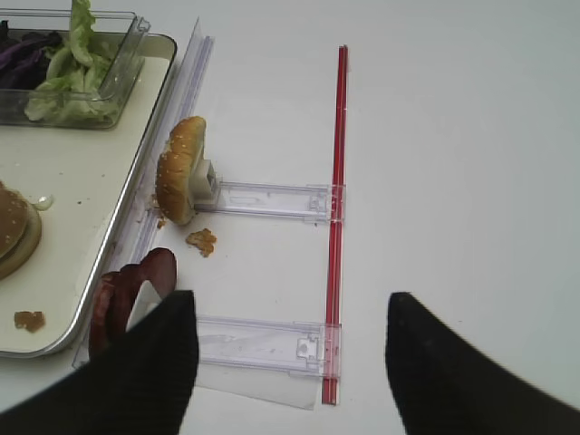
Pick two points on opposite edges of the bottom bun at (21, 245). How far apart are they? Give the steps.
Actual size ≈ 5.5 cm
Edge pixels: (7, 275), (37, 214)
Size in the image = sqrt((37 - 7)^2 + (275 - 214)^2) = 68 px
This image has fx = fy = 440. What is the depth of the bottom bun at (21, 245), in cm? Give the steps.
Depth = focal length * actual size / size in the image = 440 * 5.5 / 68 = 35.6 cm
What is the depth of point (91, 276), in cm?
34.5
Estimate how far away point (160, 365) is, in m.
0.092
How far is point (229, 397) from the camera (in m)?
0.309
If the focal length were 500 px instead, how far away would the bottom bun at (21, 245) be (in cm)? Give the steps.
Depth = focal length * actual size / size in the image = 500 * 5.5 / 68 = 40.4 cm
